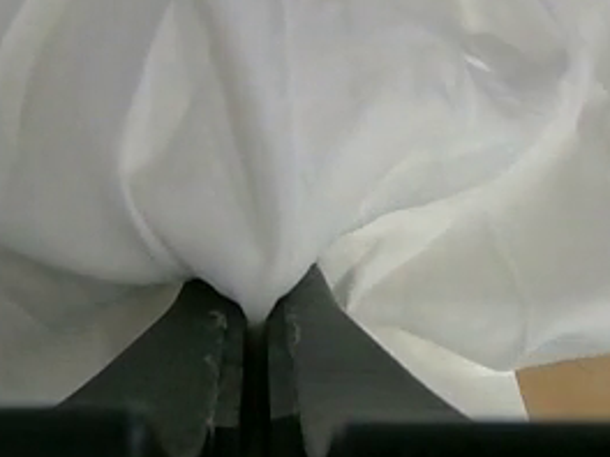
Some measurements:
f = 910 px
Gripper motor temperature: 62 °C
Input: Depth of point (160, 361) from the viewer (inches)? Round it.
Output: 4
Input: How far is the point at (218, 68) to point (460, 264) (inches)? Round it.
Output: 2
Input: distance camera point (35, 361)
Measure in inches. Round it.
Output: 5
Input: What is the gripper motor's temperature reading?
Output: 62 °C
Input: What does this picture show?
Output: A close-up of a dark two-fingered gripper pinching a piece of thin white fabric, with a bit of a tan surface visible in the lower right corner.
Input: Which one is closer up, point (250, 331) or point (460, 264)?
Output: point (250, 331)
